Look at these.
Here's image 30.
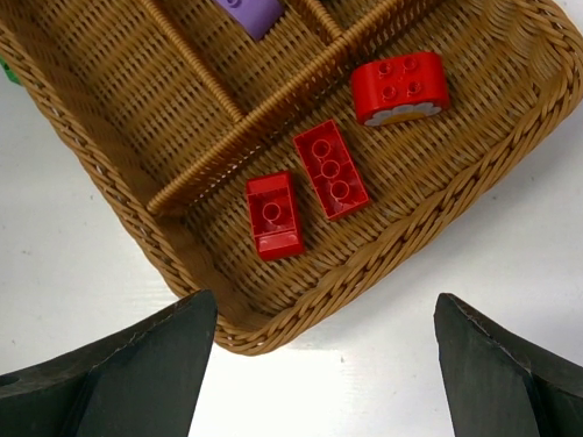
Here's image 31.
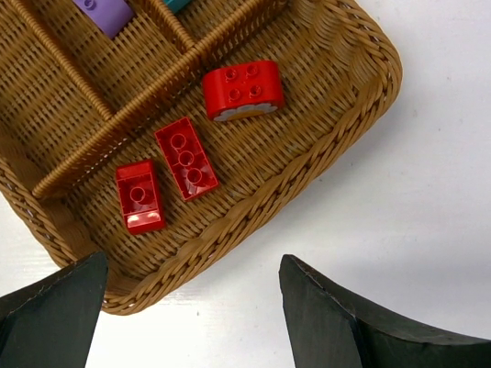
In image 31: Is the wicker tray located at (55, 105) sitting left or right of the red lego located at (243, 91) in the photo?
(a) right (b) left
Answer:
b
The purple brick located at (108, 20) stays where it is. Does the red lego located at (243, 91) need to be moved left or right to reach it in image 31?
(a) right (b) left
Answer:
b
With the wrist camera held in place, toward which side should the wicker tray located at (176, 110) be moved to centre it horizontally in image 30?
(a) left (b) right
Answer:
b
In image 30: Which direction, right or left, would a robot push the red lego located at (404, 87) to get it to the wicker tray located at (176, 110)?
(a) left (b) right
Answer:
a
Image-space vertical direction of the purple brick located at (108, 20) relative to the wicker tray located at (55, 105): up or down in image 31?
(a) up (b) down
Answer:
a
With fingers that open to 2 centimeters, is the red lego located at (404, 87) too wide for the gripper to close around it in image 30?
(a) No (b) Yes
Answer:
b
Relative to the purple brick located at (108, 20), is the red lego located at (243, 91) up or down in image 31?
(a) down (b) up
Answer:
a
